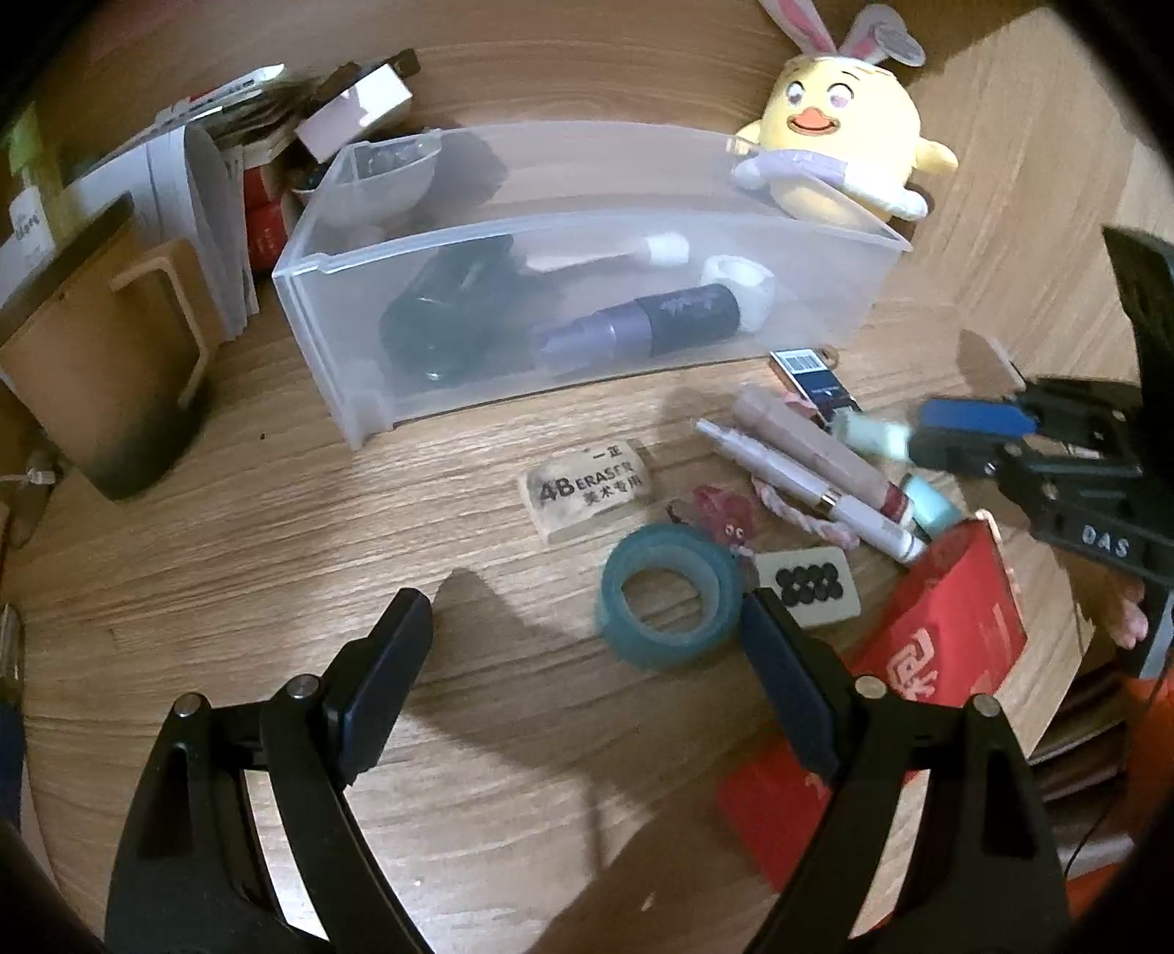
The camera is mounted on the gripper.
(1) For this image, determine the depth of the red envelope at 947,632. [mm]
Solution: Looks like 96 mm.
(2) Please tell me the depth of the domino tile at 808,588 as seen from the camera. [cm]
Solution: 11.9 cm or so.
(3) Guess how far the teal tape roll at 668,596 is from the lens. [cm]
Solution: About 13.3 cm from the camera.
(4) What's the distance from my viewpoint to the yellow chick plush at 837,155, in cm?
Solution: About 24.2 cm.
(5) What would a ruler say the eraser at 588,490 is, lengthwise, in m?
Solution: I make the eraser at 588,490 about 0.041 m.
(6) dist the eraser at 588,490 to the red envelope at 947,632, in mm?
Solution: About 122 mm, straight-line.
